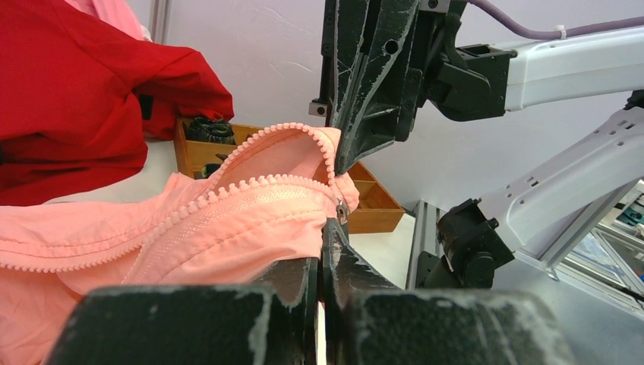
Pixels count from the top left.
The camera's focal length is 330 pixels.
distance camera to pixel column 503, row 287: 56.3 cm
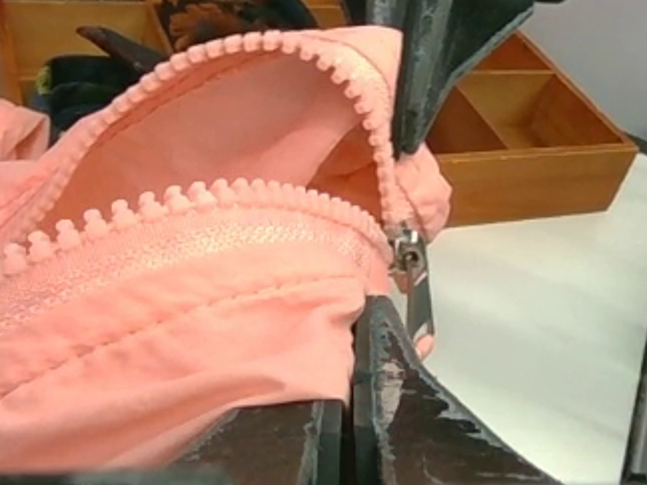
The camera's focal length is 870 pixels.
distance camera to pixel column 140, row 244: 11.0 cm
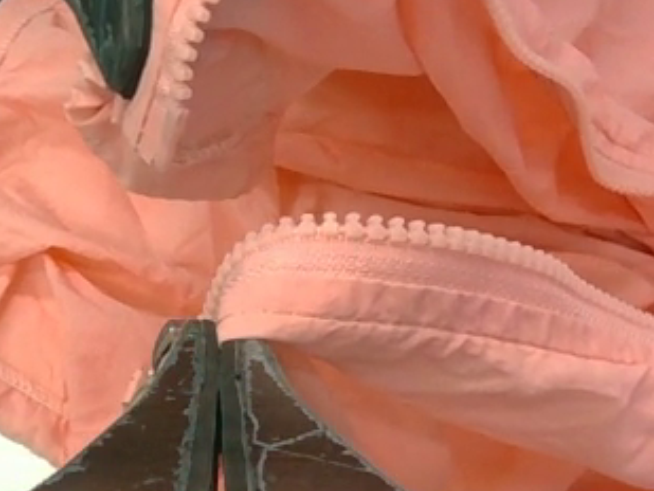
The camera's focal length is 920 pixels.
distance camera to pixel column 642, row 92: 32.3 cm
